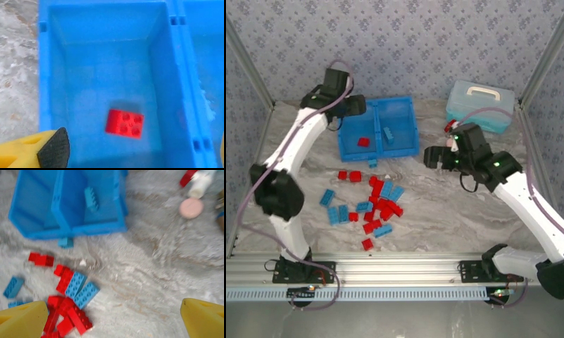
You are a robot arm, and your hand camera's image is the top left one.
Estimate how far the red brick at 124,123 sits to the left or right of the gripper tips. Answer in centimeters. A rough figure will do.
2 to the left
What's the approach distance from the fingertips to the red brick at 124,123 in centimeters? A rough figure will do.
17
